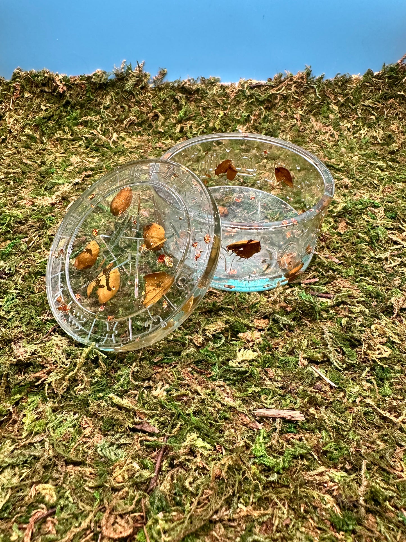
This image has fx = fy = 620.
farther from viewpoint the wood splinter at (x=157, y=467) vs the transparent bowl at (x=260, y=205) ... The transparent bowl.
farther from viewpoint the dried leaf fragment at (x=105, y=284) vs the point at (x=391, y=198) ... The point at (x=391, y=198).
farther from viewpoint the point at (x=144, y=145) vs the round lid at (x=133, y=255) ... The point at (x=144, y=145).
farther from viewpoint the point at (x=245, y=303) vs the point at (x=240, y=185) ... The point at (x=240, y=185).
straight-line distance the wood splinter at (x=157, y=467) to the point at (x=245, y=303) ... 0.101 meters.
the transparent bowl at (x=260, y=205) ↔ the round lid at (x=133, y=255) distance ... 0.107 meters.
